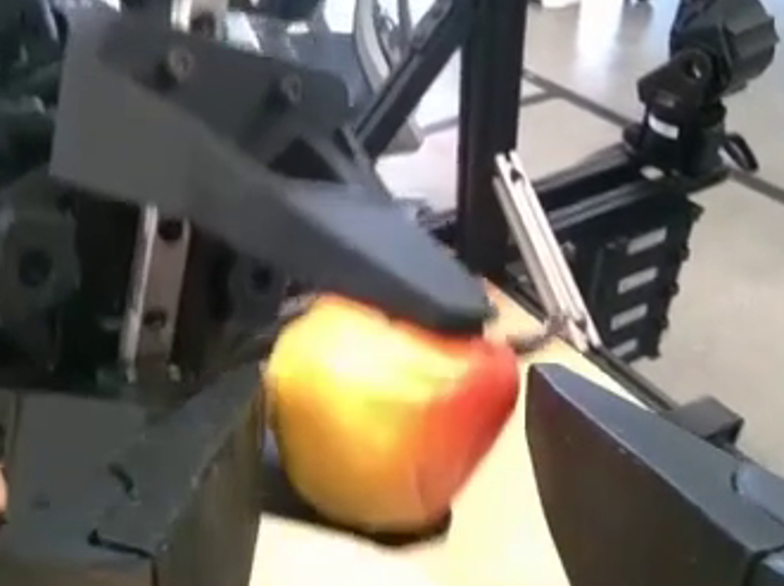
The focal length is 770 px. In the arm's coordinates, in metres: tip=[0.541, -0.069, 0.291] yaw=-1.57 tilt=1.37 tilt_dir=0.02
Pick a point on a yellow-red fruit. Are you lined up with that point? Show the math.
Yellow-red fruit: at (386, 423)
Where the gripper would land if lowered vertically: (392, 391)
Error right in the picture ≈ -0.001 m
Error up in the picture ≈ -0.017 m
Picture right, in the arm's axes = (cos(yaw), sin(yaw)) = (cos(-1.57), sin(-1.57)) = (0.001, -1.000)
Picture up, in the arm's axes = (-sin(yaw), cos(yaw)) = (1.000, 0.001)
Move = error right · picture right + error up · picture up = -0.001 · (0.001, -1.000) + (-0.017) · (1.000, 0.001) = (-0.017, 0.001) m
New position = tip + move = (0.541, -0.069) + (-0.017, 0.001) = (0.524, -0.068) m
Distance to move = √((-0.017)² + 0.001²) = 0.017 m
Lined up (within 0.02 m)? 0.017 < 0.02, so yes
